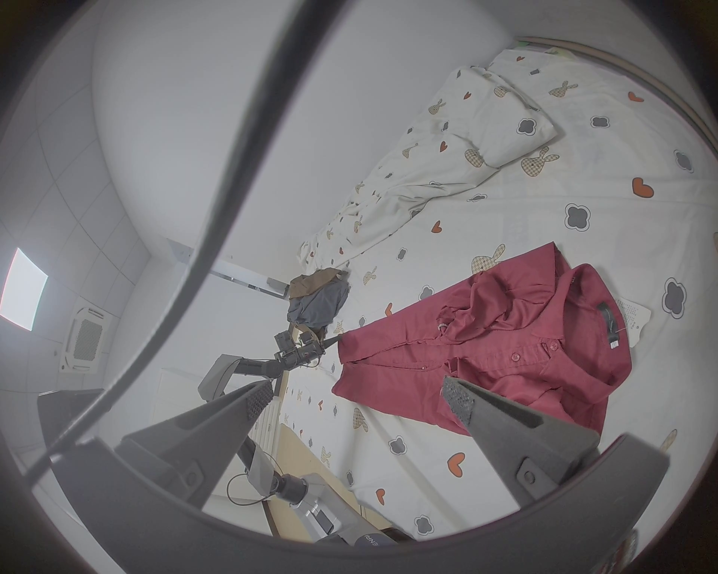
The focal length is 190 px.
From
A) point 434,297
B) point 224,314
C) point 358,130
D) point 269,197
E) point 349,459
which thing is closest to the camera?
point 434,297

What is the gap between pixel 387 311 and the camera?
0.568m

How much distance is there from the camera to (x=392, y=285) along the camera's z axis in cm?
59.4

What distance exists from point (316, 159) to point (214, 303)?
3.249 meters

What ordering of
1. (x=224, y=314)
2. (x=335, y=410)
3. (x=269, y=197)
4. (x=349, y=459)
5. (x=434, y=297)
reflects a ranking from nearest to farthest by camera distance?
(x=434, y=297), (x=349, y=459), (x=335, y=410), (x=269, y=197), (x=224, y=314)

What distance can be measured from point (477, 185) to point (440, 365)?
1.392ft

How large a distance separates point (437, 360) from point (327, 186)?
1.203 meters

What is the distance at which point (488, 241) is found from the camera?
34.2cm

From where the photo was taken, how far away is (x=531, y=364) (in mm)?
204

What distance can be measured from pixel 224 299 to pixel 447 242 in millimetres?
3809

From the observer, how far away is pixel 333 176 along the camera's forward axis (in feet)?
3.621

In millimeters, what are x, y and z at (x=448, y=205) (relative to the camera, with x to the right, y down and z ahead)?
(243, -222, 475)

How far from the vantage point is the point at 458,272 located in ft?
1.279

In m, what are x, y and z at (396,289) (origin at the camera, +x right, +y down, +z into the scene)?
(0.112, 0.007, 0.572)

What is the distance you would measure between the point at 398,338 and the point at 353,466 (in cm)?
39.4

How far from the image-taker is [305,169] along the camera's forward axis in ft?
3.518

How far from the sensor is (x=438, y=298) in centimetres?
37.8

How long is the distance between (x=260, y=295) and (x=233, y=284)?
57.0 cm

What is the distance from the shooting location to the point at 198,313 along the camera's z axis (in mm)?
2771

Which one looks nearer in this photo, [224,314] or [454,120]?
[454,120]

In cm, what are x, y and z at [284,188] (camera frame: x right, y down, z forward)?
(-51.8, -69.0, 121.2)

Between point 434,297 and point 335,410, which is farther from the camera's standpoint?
point 335,410

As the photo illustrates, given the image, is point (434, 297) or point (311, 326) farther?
point (311, 326)
